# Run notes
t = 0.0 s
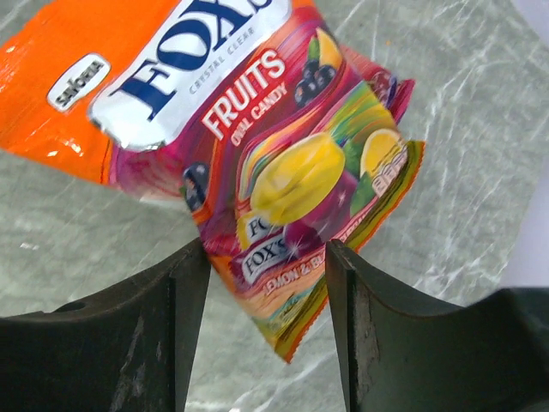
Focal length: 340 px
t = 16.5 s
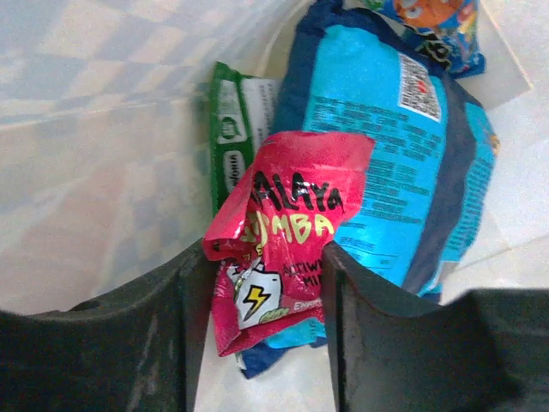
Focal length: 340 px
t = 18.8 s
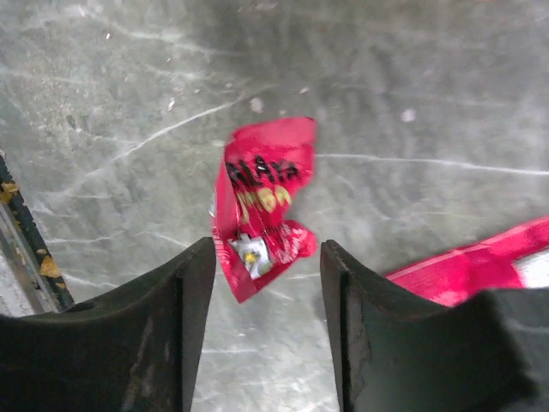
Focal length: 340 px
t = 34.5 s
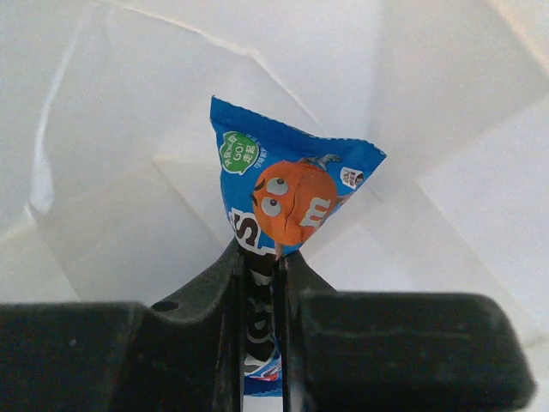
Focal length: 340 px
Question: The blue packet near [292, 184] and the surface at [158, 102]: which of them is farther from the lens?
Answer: the surface at [158, 102]

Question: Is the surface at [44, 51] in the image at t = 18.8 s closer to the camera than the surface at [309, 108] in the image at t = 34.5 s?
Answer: yep

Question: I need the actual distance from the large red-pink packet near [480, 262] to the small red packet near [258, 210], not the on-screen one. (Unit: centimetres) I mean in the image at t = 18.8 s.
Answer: roughly 14.4 cm

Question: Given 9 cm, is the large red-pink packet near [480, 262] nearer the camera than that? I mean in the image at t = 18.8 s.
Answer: nope

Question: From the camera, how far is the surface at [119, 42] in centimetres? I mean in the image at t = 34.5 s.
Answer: roughly 18.2 cm

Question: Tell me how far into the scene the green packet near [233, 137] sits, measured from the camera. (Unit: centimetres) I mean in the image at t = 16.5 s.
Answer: roughly 17.5 cm

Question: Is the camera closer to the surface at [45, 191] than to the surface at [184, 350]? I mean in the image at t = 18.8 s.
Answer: nope

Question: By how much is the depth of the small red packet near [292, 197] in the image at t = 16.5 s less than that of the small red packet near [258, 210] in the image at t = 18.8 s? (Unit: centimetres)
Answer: 4.0 cm

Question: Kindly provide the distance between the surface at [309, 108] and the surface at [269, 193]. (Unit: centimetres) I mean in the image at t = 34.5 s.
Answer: roughly 13.5 cm

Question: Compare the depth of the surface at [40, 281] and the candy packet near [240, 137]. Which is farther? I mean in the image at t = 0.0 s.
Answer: the surface at [40, 281]

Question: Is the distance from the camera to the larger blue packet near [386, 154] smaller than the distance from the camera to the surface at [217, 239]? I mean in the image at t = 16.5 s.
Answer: nope

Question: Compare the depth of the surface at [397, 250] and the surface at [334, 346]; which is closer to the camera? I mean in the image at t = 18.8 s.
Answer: the surface at [334, 346]

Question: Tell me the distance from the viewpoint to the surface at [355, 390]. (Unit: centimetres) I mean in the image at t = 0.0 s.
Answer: roughly 9.4 cm

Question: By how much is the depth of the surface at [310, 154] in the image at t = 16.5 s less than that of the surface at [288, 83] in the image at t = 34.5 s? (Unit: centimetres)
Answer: 10.9 cm

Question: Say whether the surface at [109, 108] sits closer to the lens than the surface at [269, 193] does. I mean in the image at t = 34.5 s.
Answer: nope

